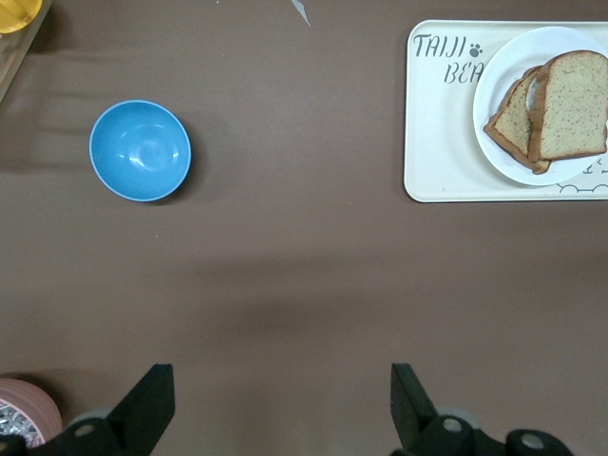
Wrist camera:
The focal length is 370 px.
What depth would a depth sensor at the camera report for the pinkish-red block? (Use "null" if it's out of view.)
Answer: null
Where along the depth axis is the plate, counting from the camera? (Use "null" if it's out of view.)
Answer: 54.6 cm
